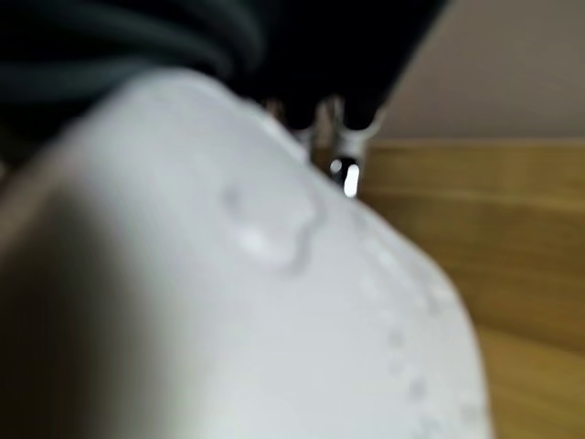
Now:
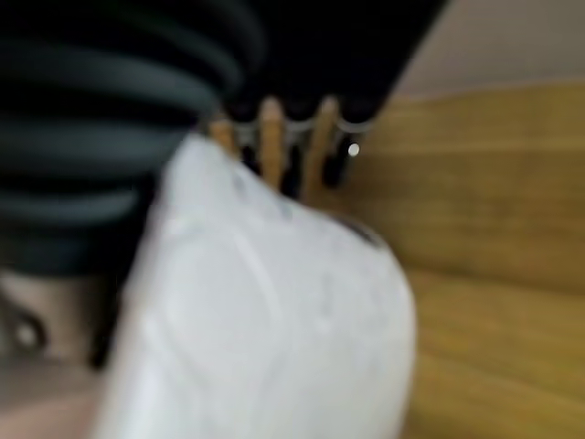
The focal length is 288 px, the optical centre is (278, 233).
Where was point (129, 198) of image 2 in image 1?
moved
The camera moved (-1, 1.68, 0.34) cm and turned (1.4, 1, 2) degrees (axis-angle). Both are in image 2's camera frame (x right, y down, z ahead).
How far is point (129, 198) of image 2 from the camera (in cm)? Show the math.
Same point in image 1: it moved, so can't triangulate
Depth by eye ≈ 6.1 cm
